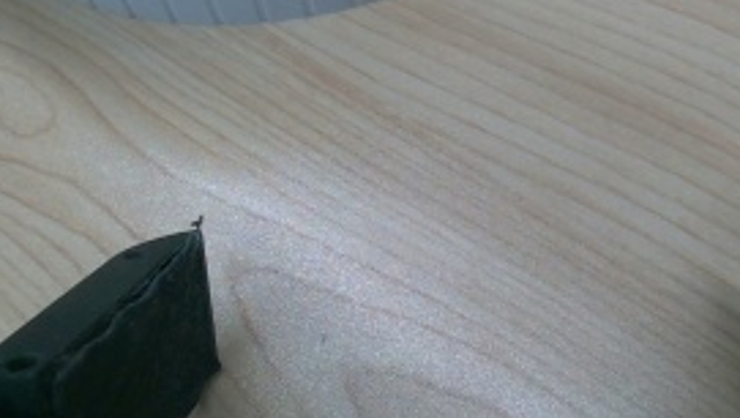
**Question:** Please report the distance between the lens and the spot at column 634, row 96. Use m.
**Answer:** 0.117 m

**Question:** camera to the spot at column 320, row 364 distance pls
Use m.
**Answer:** 0.098 m

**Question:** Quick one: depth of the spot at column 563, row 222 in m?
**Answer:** 0.105 m

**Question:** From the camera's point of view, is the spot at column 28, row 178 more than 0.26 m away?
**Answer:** no

